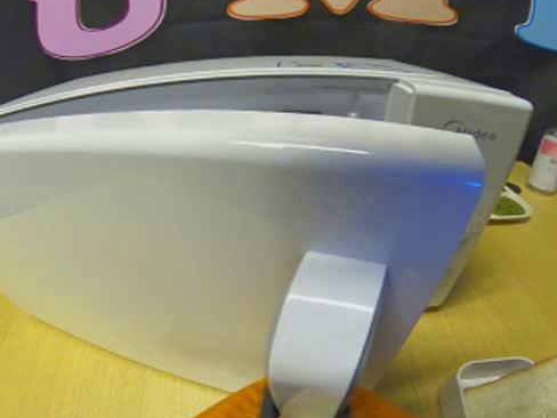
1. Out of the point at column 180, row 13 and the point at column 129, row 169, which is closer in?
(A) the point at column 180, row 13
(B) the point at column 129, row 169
B
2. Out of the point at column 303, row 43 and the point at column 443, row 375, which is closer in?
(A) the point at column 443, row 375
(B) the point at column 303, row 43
A
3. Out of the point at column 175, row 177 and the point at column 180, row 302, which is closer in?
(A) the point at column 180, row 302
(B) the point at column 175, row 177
B
